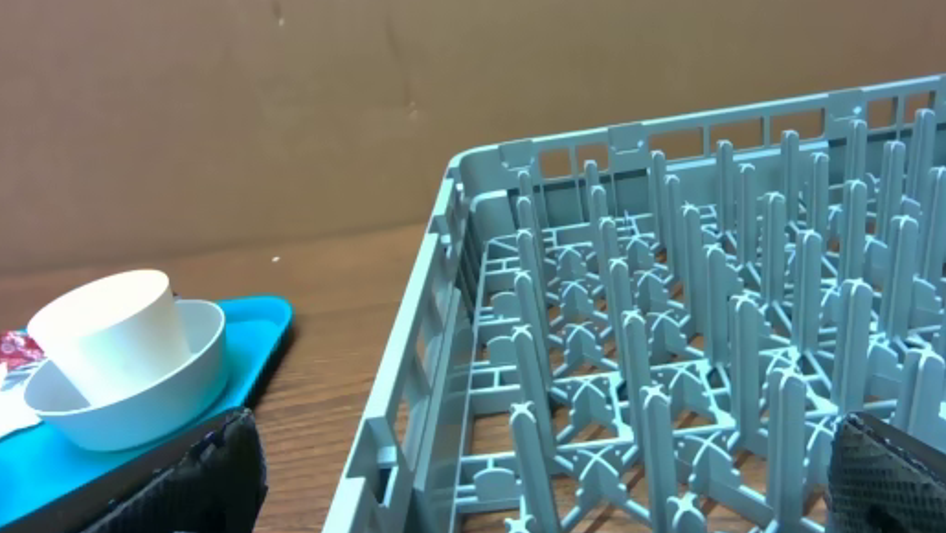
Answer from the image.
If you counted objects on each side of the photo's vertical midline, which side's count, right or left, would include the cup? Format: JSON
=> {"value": "left"}
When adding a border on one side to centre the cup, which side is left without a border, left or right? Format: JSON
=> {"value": "right"}
